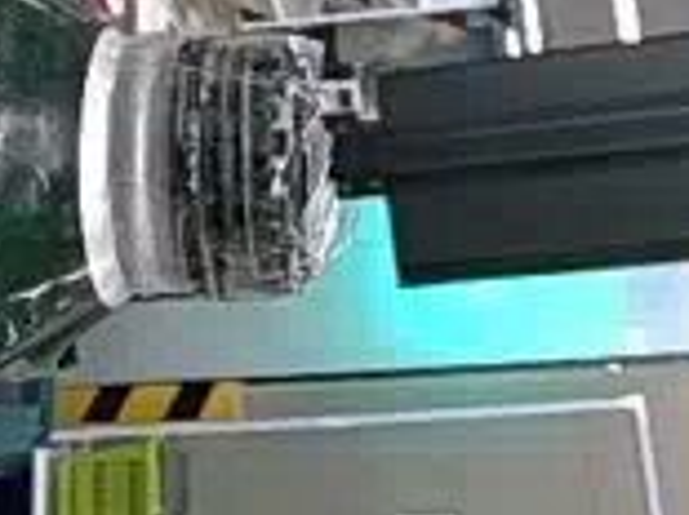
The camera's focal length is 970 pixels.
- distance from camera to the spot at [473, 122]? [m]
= 1.40
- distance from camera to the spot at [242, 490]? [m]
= 2.08
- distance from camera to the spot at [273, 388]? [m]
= 2.13
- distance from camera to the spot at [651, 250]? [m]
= 1.47
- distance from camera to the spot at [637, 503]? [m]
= 2.00
